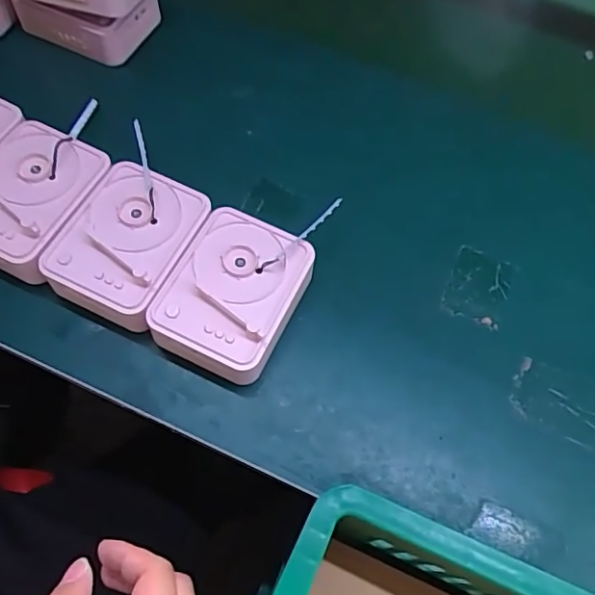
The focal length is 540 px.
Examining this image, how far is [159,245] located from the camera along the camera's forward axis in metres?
0.440

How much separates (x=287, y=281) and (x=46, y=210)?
0.207 meters

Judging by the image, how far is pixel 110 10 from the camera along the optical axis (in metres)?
0.501

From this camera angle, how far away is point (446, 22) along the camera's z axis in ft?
2.242

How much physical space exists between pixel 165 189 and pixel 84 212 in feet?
0.224

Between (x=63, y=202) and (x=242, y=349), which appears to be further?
(x=63, y=202)

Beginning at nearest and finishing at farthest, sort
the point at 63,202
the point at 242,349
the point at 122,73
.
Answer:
the point at 242,349, the point at 63,202, the point at 122,73

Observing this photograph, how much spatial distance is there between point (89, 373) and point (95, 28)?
1.097 feet

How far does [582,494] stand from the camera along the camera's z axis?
42.0 cm

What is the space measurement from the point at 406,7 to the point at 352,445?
1.794ft

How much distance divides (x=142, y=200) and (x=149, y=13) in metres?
0.241

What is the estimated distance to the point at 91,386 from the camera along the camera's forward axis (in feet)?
1.403

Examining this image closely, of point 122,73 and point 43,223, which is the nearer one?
point 43,223

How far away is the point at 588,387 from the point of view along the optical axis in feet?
1.487

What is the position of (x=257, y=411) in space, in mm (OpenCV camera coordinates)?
(-32, 90, 428)

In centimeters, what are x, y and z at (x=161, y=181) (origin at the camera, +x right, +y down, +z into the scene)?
(-11.7, -9.9, 46.2)

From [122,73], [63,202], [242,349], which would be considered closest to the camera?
[242,349]

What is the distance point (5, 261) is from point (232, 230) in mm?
186

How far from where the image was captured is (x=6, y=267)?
0.455 m

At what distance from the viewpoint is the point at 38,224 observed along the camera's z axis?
0.433 metres

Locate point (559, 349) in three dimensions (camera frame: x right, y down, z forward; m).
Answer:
(0.227, 0.045, 0.467)

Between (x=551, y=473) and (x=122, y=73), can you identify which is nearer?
(x=551, y=473)

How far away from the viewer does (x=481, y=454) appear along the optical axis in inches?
16.93
